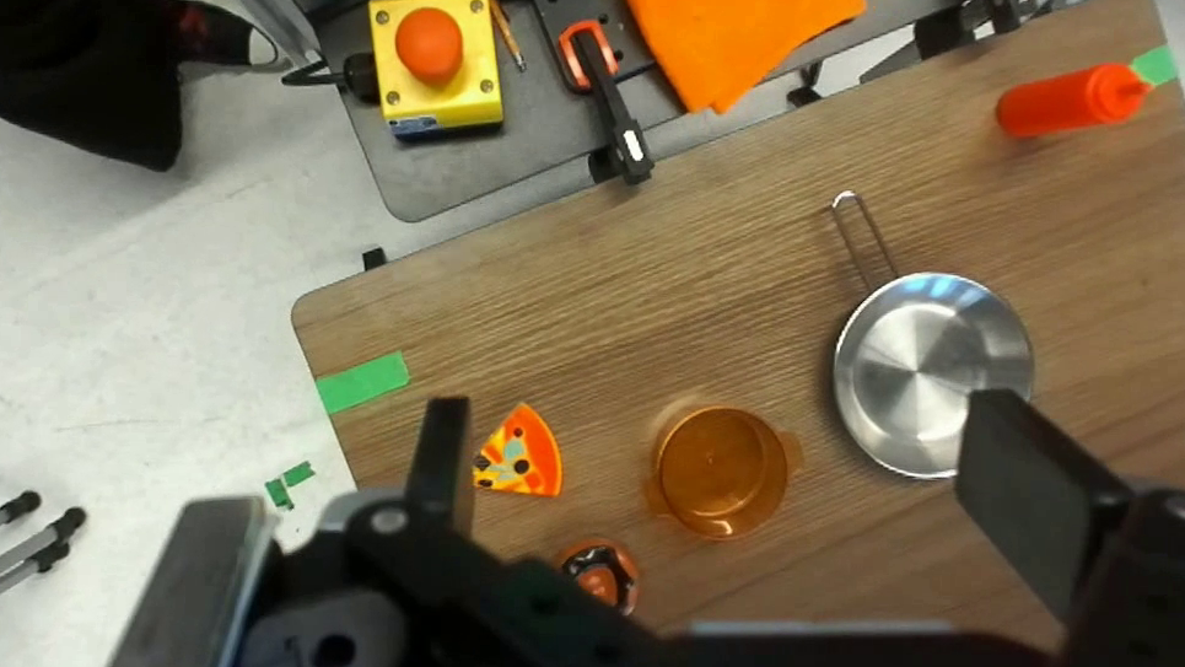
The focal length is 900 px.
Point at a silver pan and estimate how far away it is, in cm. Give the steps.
Pixel: (932, 340)
Edges: (844, 420), (948, 274)
Apparent span = sqrt((948 - 844)^2 + (420 - 274)^2) = 179 px
Actual span: about 11.9 cm
Depth = focal length * actual span / apparent span = 900 * 11.9 / 179 = 59.8 cm
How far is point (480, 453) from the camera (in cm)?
60.3
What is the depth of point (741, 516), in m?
0.615
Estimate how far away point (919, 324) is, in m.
0.611
